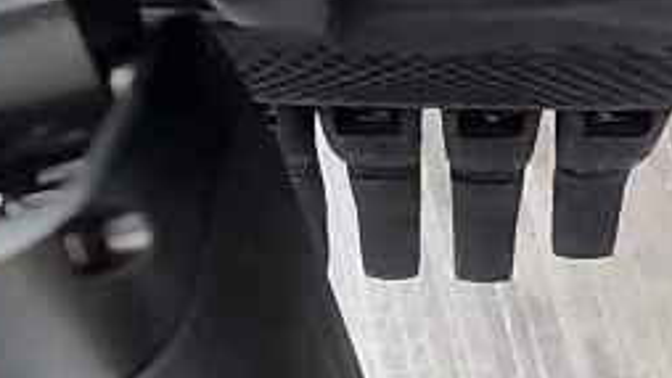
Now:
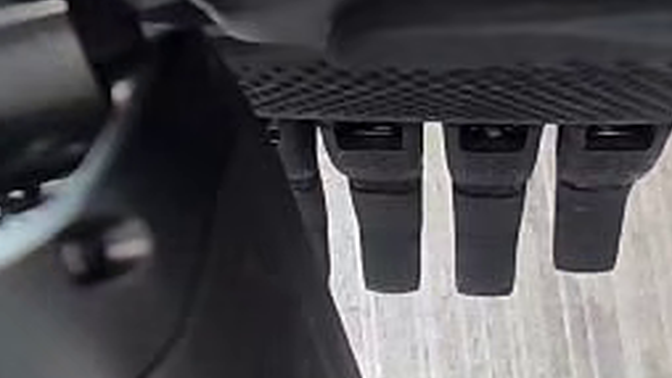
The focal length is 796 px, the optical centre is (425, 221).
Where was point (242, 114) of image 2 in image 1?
on the gripper
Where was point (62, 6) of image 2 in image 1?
on the gripper
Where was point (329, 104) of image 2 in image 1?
on the gripper
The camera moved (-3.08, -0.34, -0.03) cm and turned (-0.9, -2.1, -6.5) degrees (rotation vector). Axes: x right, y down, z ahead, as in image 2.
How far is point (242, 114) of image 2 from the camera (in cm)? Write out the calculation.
Match in image 1: it moves with the camera, so can't triangulate
Depth by eye ≈ 6.0 cm
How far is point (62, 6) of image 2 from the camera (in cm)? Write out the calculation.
Match in image 1: it moves with the camera, so can't triangulate
Depth by eye ≈ 4.8 cm
